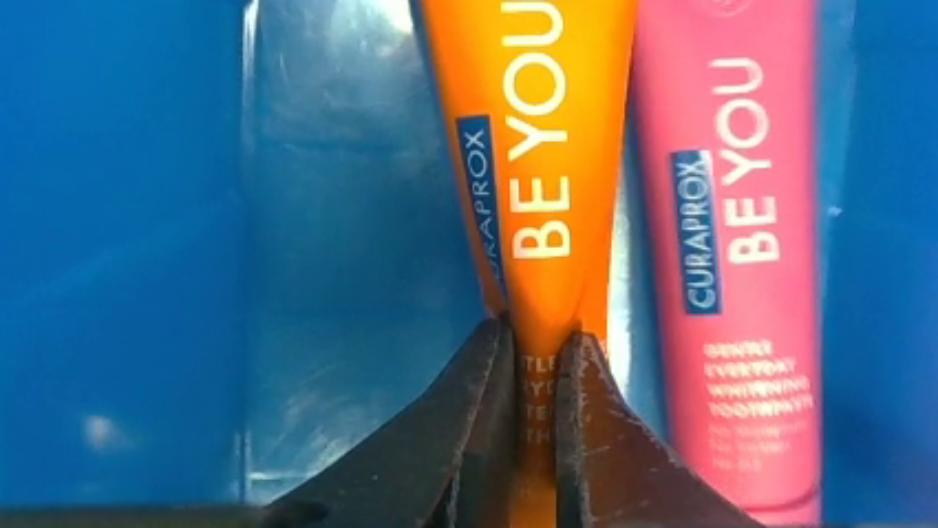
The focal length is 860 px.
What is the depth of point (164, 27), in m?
0.126
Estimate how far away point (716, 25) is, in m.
0.167
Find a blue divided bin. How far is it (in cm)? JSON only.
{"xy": [162, 219], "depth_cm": 12.9}
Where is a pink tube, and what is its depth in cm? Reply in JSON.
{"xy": [727, 36], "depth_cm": 16.8}
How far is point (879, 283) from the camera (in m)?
0.183
